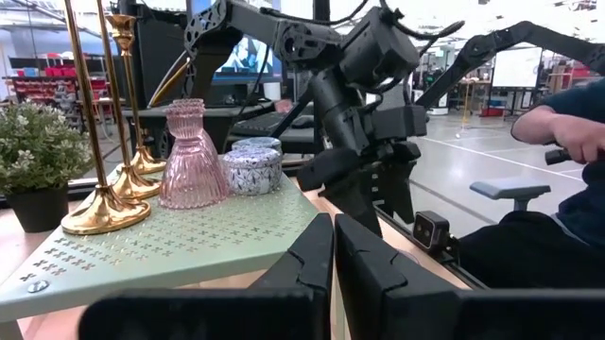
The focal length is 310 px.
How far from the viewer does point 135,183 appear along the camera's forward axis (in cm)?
33.6

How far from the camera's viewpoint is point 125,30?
35.2cm

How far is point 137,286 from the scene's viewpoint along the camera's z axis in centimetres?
19.4

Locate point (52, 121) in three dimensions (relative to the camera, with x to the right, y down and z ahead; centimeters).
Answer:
(-43.0, -8.9, 51.5)

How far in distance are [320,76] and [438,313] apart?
35.1 cm

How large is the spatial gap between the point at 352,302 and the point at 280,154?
0.305 m

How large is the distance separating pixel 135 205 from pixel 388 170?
0.287m

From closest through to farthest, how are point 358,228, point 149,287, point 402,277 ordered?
point 402,277, point 358,228, point 149,287

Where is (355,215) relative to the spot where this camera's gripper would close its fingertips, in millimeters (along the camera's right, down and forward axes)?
(42, 25, 208)

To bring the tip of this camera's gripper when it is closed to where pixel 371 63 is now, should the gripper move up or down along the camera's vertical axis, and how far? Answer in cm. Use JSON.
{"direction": "up", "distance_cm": 13.6}

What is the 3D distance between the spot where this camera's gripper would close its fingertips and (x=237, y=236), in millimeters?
153

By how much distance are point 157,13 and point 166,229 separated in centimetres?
113.8

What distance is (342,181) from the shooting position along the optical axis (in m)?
0.321

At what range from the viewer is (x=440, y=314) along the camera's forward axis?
40 mm

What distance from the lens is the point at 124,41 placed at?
1.168 ft

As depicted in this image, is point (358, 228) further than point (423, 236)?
No

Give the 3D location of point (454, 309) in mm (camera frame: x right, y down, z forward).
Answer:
(18, 16, 37)

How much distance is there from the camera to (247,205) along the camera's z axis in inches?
11.93

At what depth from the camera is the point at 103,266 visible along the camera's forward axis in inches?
8.07

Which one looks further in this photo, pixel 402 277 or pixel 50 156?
pixel 50 156

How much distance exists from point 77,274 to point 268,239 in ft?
0.417

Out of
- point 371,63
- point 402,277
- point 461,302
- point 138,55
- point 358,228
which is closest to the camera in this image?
point 461,302

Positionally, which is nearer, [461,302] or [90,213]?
[461,302]

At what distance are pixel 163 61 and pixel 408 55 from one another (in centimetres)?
104.3

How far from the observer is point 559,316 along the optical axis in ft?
0.117

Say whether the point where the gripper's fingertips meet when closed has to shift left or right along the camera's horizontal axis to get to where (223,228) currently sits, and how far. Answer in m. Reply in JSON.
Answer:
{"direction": "left", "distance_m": 0.079}

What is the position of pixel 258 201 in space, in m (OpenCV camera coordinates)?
(-0.048, 0.029, 0.313)
